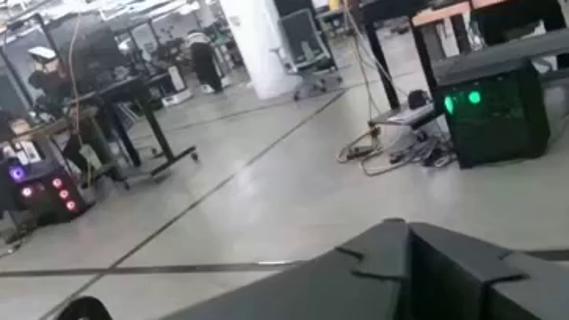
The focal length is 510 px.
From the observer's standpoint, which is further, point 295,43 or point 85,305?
point 295,43

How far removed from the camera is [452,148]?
3113mm

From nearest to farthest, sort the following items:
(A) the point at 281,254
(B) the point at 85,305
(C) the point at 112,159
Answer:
(B) the point at 85,305
(A) the point at 281,254
(C) the point at 112,159

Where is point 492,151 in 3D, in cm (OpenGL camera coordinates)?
(119.3, 4.9, -277.5)

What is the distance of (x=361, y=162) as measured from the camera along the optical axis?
347.6 cm

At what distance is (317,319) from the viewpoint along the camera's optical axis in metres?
0.052

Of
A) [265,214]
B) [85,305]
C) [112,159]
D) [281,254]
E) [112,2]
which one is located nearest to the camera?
[85,305]

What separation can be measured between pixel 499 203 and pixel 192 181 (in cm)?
275.3

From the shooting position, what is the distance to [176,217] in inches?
146.82

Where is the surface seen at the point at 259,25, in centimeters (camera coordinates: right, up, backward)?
(-26.1, 150.7, -581.0)

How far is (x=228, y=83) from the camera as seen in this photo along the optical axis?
5.893 meters

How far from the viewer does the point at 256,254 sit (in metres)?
2.744

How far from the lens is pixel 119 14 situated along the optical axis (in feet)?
18.431

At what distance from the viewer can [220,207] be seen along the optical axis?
11.828ft

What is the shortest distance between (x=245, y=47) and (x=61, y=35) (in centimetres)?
181.4

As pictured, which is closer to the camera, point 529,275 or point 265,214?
point 529,275

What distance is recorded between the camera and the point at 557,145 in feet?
8.658

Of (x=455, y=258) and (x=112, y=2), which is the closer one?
(x=455, y=258)

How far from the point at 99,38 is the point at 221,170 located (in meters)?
1.717

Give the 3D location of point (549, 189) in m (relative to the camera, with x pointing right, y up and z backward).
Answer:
(1.258, -0.139, -2.264)

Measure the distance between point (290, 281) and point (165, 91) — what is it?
235.86 inches

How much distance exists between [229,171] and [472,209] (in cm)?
236.6

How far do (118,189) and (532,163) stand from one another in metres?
3.817
